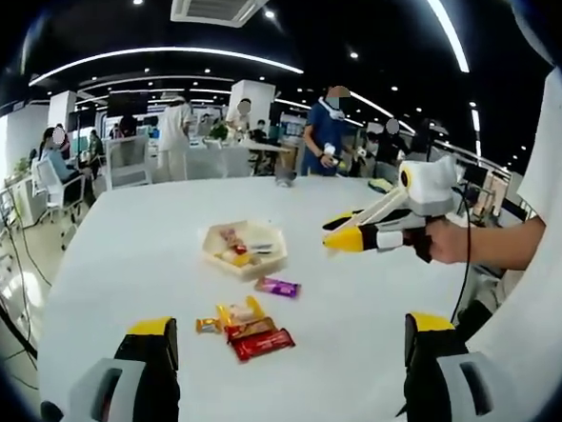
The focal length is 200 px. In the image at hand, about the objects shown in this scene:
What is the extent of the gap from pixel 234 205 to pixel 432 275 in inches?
29.27

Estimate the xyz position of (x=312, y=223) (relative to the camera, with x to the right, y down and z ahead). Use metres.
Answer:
(0.113, 0.043, 0.709)

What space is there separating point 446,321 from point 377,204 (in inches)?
8.03

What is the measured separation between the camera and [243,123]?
3800 mm

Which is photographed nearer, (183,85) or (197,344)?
(197,344)

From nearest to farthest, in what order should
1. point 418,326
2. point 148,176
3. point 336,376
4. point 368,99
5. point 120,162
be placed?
1. point 418,326
2. point 336,376
3. point 120,162
4. point 148,176
5. point 368,99

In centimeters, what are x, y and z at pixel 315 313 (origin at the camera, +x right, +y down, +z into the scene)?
(6.4, 18.9, 33.5)

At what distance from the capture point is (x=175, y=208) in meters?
0.674

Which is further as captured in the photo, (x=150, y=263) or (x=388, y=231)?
(x=150, y=263)

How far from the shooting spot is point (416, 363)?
5.6 cm

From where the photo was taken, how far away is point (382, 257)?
21.43 inches

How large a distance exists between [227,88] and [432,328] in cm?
702.6

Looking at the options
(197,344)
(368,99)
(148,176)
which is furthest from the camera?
(368,99)

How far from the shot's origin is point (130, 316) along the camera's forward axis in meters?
0.246

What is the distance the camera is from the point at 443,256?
221 mm

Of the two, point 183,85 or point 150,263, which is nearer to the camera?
point 150,263

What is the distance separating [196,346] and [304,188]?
0.987 meters

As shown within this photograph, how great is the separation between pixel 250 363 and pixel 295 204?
2.270ft

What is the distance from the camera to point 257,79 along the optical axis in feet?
16.194

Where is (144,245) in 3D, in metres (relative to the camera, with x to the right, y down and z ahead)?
(-0.365, 0.084, 0.444)

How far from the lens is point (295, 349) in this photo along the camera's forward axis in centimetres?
26.1

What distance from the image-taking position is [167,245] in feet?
1.527

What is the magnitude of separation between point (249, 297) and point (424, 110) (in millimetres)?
6377
